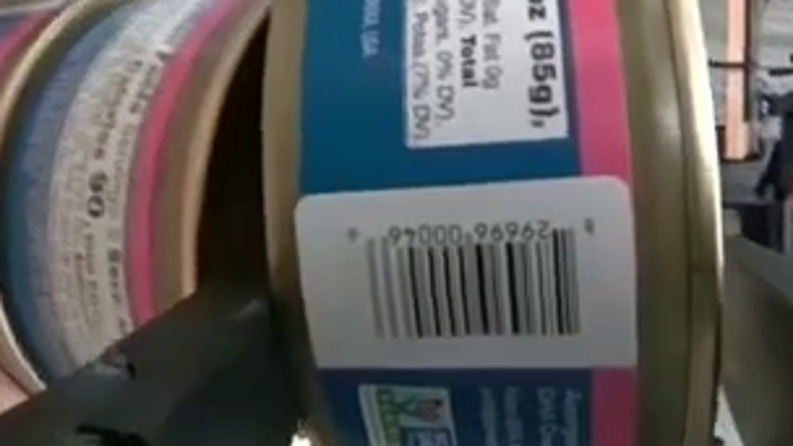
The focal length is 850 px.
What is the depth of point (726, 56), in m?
2.62
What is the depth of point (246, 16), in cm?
12.5
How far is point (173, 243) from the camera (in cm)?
11.3
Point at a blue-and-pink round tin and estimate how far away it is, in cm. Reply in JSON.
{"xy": [489, 181], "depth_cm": 8.9}
